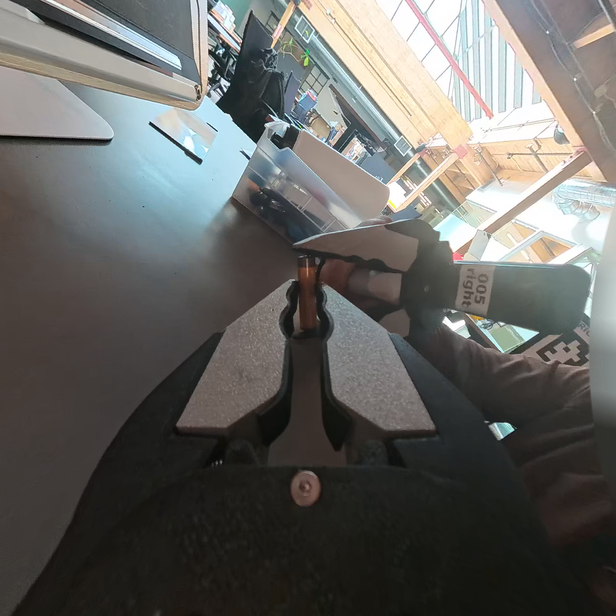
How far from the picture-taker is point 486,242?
2.350 meters

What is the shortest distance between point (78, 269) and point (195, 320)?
0.240 feet

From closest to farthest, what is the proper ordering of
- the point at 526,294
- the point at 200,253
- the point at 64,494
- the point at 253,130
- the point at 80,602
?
1. the point at 80,602
2. the point at 64,494
3. the point at 526,294
4. the point at 200,253
5. the point at 253,130

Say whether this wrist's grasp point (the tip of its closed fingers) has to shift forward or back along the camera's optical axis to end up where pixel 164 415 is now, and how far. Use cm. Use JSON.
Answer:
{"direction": "back", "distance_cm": 8.5}

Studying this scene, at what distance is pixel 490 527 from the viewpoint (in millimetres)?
46

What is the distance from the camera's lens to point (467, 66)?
4786 mm

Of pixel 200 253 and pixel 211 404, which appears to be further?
pixel 200 253

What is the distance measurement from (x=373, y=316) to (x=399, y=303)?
0.102 ft

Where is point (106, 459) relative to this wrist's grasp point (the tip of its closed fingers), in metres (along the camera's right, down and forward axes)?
(-0.045, 0.048, -0.095)

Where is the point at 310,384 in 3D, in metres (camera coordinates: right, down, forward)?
(0.002, 0.070, 0.236)

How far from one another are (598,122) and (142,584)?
5155mm

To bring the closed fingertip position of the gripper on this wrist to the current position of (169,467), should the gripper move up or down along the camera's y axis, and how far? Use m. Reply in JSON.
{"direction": "down", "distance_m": 0.049}

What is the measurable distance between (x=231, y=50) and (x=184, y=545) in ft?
16.766

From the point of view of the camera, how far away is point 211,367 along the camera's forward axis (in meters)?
0.081

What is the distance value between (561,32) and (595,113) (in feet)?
3.280

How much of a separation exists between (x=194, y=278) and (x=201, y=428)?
178 mm

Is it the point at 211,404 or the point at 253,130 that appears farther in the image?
the point at 253,130

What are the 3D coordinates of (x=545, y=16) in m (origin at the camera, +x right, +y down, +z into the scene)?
(2.507, -3.073, 2.727)

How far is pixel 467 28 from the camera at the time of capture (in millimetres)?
4308

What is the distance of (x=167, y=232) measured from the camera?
232 mm

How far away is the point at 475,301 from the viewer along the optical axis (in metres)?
0.209

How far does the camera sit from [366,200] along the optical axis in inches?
18.30

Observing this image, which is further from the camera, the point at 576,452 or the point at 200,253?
the point at 576,452

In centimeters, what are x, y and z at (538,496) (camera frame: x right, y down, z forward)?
(27.3, 22.3, 30.6)

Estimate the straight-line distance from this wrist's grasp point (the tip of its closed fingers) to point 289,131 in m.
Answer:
0.355

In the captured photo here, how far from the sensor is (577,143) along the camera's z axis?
3.347 metres

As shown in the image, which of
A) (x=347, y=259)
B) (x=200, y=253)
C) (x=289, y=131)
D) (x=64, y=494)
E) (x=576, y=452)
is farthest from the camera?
(x=289, y=131)
